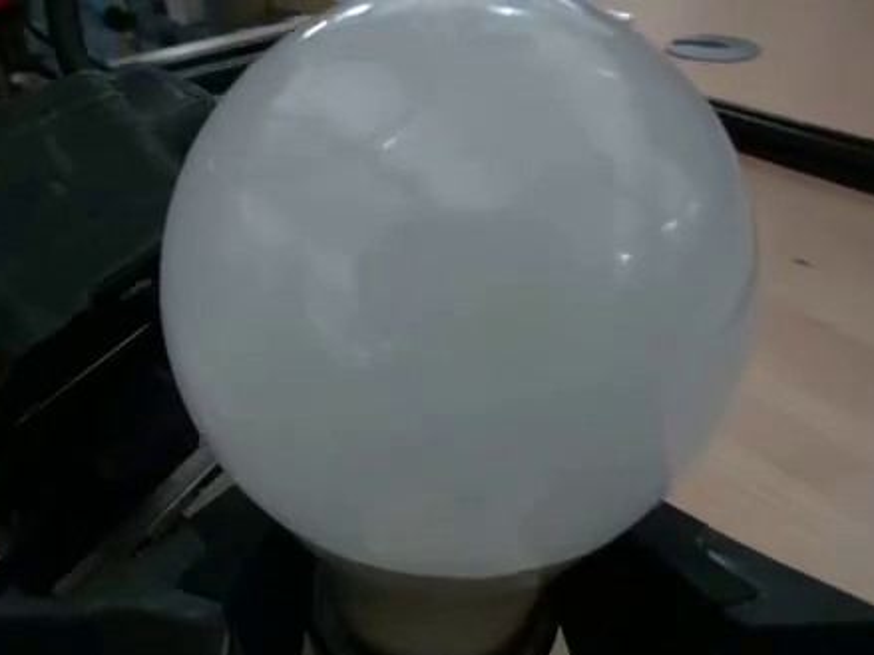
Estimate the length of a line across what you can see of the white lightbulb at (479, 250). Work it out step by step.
Physical size ≈ 6.0 cm
Edge pixels: (277, 518), (641, 38)
Apparent size = √((641 − 277)² + (518 − 38)²) = 602 px
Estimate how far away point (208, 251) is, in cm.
6.2
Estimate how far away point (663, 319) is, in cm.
5.8
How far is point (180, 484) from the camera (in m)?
0.133
